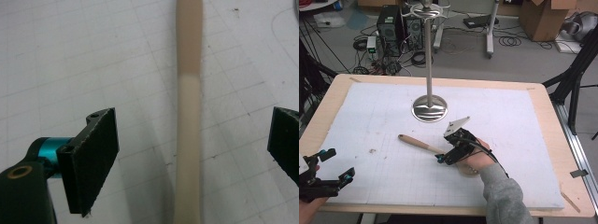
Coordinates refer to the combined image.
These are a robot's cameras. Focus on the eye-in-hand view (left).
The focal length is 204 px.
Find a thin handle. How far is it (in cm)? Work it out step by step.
Pixel: (187, 117)
Edge pixels: (178, 112), (201, 112)
Size in the image = 201 - 178 = 23 px
Physical size ~ 1.7 cm
Depth = focal length * physical size / size in the image = 204 * 1.7 / 23 = 15.1 cm
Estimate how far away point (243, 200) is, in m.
0.121
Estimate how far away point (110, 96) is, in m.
0.155
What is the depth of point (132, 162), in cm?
13.3
